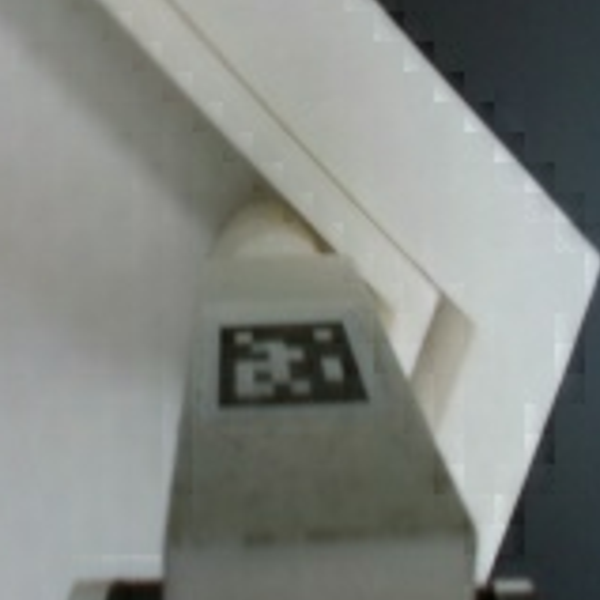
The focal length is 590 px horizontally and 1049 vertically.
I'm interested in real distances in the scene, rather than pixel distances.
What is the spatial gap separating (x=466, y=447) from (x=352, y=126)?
4.7cm

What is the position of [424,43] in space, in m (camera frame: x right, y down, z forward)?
(0.031, -0.036, 0.150)

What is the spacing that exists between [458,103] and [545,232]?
0.025 metres

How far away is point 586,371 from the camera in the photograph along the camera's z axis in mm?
166

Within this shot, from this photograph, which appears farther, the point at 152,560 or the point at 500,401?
the point at 152,560

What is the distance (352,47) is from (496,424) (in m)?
0.056

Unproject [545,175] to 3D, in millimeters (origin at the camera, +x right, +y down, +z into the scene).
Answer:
(62, -18, 158)

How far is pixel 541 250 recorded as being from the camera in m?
0.130

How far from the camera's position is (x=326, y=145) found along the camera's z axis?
0.398 ft

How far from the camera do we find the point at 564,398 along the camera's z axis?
0.166 meters

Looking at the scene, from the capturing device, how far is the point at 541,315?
13.2cm

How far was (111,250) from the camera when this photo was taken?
146 millimetres

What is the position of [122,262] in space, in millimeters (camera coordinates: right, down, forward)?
(-44, -5, 146)

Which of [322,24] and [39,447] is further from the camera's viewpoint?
[39,447]

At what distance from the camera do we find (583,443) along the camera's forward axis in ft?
0.552

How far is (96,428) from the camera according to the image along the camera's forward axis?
15.1cm

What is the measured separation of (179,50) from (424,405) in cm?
6.8

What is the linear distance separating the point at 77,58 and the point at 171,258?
35 mm

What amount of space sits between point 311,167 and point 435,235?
2.7 centimetres

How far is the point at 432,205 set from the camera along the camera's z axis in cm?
12.5

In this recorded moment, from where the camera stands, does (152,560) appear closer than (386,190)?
No
